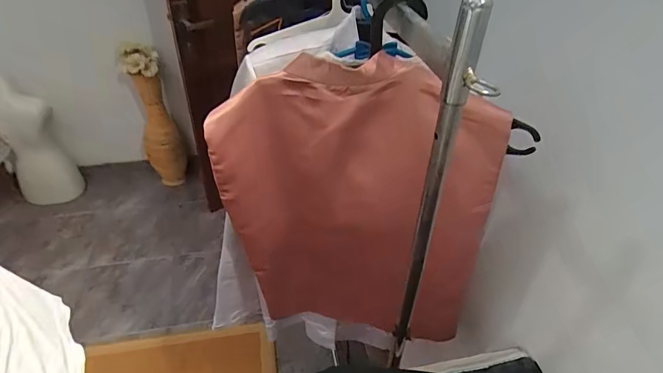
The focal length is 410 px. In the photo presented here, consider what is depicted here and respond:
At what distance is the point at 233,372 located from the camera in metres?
1.63

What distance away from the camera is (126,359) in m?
1.63

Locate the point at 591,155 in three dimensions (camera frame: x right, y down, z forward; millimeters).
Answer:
(487, -58, 765)

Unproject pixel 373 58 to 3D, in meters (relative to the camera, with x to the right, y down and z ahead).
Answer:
(0.053, -0.161, 0.515)

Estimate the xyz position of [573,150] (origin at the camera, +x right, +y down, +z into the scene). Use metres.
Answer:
(0.448, -0.066, 0.756)

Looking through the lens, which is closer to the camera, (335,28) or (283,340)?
(335,28)

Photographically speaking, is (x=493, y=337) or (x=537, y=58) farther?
(x=493, y=337)

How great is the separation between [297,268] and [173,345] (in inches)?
47.28

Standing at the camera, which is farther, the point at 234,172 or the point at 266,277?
the point at 266,277

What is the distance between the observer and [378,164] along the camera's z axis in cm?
61.4

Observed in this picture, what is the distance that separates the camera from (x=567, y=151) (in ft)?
2.47

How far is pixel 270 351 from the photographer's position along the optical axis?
160.6cm

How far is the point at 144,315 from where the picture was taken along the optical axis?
6.172 ft

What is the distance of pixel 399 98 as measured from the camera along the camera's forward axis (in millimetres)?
550

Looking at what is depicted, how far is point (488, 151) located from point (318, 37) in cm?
41.6

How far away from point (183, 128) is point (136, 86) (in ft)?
1.17

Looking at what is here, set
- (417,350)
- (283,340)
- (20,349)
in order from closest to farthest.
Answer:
(20,349)
(417,350)
(283,340)

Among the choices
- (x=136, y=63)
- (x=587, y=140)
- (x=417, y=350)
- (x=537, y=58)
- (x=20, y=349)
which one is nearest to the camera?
(x=20, y=349)

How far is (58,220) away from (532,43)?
103.81 inches

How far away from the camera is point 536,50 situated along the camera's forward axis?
0.56 meters

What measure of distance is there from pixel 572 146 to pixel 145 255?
205.6 cm

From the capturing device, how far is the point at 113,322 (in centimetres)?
189.8

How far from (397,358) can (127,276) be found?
5.861 feet
